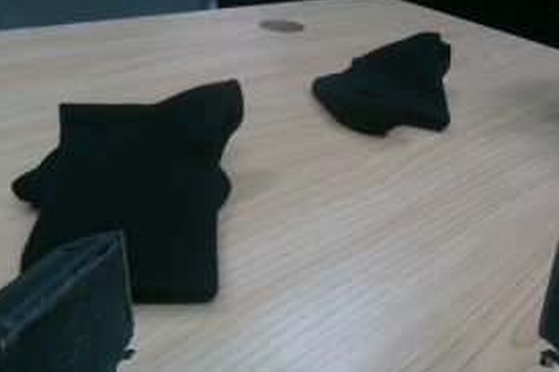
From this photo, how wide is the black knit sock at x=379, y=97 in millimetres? 91
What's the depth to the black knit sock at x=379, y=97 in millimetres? 301
